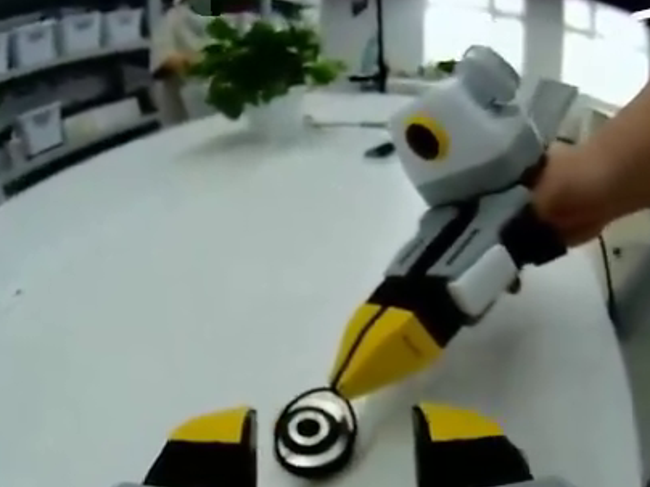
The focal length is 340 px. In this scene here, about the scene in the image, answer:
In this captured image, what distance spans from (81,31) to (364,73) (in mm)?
1812

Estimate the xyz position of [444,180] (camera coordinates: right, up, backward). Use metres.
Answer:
(0.069, 0.036, -0.186)

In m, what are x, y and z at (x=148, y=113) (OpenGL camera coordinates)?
(-1.361, 1.012, -2.263)

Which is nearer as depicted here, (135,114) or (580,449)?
(580,449)

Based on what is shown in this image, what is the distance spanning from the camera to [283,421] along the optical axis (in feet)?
0.519

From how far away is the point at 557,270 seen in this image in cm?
29.1

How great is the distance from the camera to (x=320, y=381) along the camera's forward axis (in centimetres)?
20.4

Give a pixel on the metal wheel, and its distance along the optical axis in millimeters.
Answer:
(319,437), 148 millimeters

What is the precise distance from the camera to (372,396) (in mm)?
191

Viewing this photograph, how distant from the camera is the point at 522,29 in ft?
11.655

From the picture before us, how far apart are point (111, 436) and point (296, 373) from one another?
0.131m

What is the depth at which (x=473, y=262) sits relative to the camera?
0.457 ft

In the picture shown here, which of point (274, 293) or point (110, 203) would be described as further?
point (110, 203)

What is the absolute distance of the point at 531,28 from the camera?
3.476 meters

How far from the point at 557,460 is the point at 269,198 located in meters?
0.436

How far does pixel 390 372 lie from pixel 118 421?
0.173 metres

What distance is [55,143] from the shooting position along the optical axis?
63.82 inches

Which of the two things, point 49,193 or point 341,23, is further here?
point 341,23
